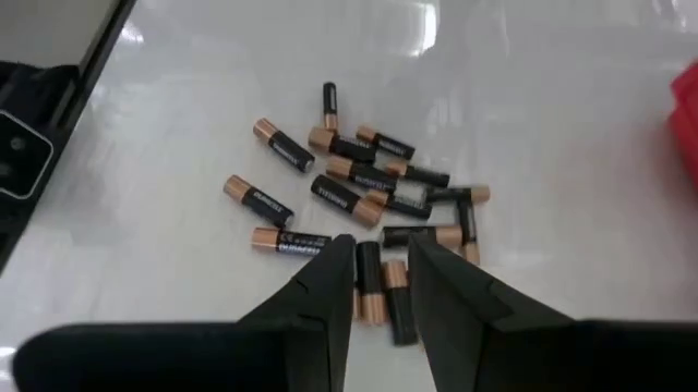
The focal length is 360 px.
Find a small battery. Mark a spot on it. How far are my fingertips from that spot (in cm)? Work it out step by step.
Where the fingertips would meet: at (380, 253), depth ~ 10.9 cm
Small battery: at (241, 191), depth ~ 22.6 cm
Ahead = object depth - fingertip depth = 22.6 - 10.9 = 11.7 cm
Right of the fingertips ~ -7.7 cm
Down from the fingertips ~ -2.0 cm
Total distance = sqrt(ahead**2 + right**2 + down**2) = sqrt(11.7**2 + (-7.7)**2 + (-2.0)**2) = 14.1 cm
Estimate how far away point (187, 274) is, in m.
0.215
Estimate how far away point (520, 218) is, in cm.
23.7
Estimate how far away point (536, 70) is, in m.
0.292
